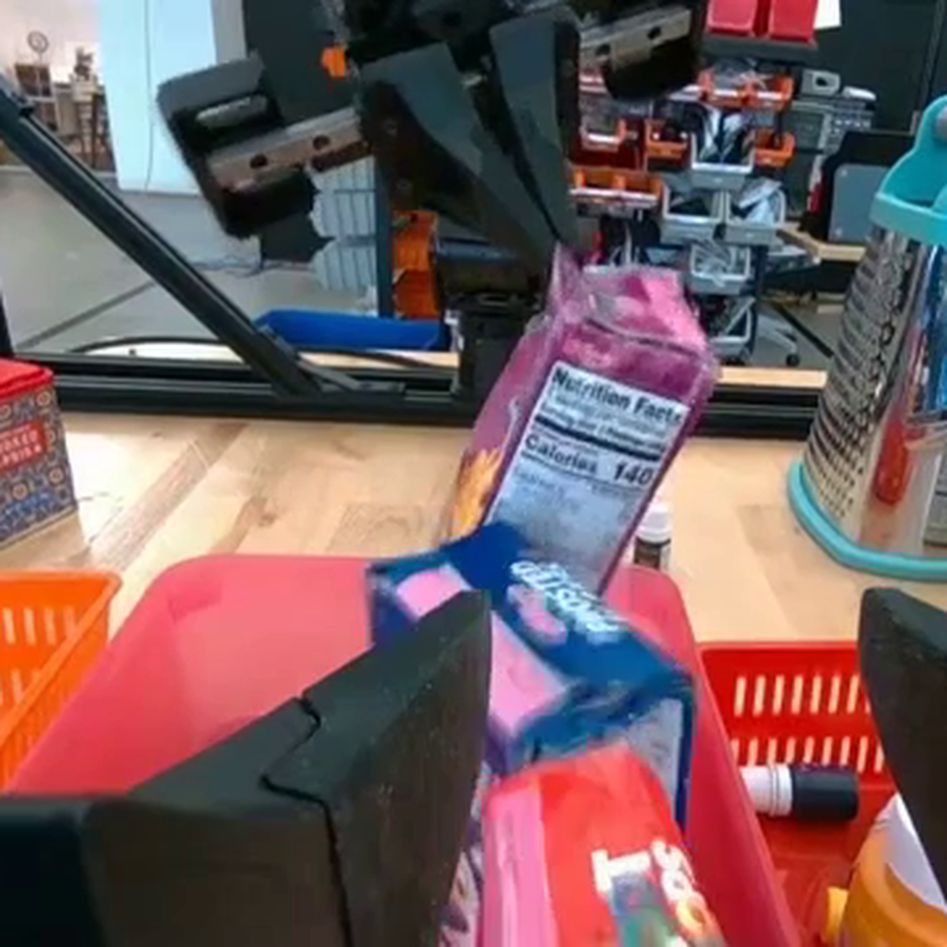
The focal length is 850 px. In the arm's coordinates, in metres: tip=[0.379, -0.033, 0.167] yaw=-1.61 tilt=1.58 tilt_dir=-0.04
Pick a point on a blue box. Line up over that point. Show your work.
Blue box: pixel (532, 627)
Going straight down, the gripper lands at: (655, 803)
Offset right in the picture ≈ -0.019 m
Offset up in the picture ≈ 0.035 m
Picture right, in the arm's axes = (cos(yaw), sin(yaw)) = (cos(-1.61), sin(-1.61)) = (-0.039, -0.999)
Picture up, in the arm's axes = (-sin(yaw), cos(yaw)) = (0.999, -0.039)
Move = offset right * picture right + offset up * picture up = -0.019 * (-0.039, -0.999) + 0.035 * (0.999, -0.039) = (0.036, 0.018) m
Goal = tip + move = (0.379, -0.033) + (0.036, 0.018) = (0.415, -0.015) m
Length of the move = sqrt(0.036^2 + 0.018^2) = 0.040 m
Lined up already (within 0.02 m)? 0.040 >= 0.02, so no
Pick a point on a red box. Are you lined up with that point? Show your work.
Red box: pixel (601, 882)
Going straight down, the gripper lands at: (655, 803)
Offset right in the picture ≈ -0.007 m
Offset up in the picture ≈ -0.013 m
Picture right, in the arm's axes = (cos(yaw), sin(yaw)) = (cos(-1.61), sin(-1.61)) = (-0.039, -0.999)
Picture up, in the arm's axes = (-sin(yaw), cos(yaw)) = (0.999, -0.039)
Move = offset right * picture right + offset up * picture up = -0.007 * (-0.039, -0.999) + (-0.013) * (0.999, -0.039) = (-0.013, 0.007) m
Goal = tip + move = (0.379, -0.033) + (-0.013, 0.007) = (0.366, -0.026) m
Length of the move = sqrt((-0.013)^2 + 0.007^2) = 0.015 m
Lined up (within 0.02 m)? 0.015 < 0.02, so yes
